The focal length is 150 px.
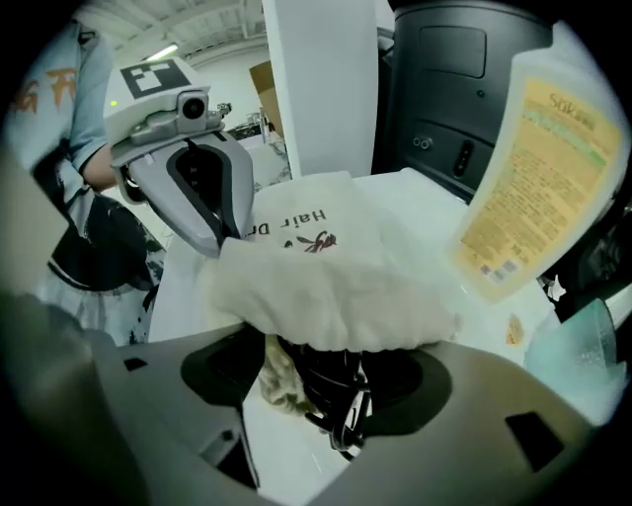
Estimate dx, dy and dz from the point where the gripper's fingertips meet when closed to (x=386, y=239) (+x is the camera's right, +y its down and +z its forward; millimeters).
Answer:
(100, -66, 78)

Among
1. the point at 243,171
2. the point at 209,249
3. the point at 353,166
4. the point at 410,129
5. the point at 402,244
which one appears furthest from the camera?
the point at 353,166

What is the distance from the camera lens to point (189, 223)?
7.0cm

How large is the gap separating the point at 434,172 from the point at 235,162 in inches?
17.30

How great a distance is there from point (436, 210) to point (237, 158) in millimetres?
268

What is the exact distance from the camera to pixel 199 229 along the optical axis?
73mm

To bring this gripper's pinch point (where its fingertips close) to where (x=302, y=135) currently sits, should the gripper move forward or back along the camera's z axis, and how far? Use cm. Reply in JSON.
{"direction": "forward", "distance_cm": 21.5}

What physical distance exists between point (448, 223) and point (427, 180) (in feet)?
0.36

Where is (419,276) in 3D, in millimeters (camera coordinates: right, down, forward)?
(119, 31, 151)

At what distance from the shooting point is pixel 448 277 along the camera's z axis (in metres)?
0.14

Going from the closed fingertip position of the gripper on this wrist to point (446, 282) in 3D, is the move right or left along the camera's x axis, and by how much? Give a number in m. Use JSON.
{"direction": "right", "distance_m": 0.156}

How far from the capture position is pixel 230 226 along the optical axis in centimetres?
8.3

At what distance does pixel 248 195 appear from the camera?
0.10 metres

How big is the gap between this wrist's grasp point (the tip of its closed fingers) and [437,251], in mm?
175

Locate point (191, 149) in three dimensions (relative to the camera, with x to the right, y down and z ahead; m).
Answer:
(-0.100, -0.080, 0.085)

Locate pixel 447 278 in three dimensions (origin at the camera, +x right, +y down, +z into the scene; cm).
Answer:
(15.2, 3.3, 13.7)

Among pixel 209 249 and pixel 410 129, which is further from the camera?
pixel 410 129

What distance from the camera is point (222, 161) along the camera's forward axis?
93 millimetres

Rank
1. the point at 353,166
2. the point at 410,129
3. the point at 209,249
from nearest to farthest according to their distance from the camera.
1. the point at 209,249
2. the point at 410,129
3. the point at 353,166

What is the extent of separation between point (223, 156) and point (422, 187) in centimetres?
29.5

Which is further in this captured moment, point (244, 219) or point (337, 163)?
point (337, 163)

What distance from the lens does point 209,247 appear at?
78 millimetres

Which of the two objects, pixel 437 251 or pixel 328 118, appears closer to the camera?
pixel 437 251

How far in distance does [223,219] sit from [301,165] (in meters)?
0.36

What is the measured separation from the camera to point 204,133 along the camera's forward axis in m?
0.09

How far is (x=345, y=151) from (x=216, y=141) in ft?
1.27

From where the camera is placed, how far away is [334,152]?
378mm
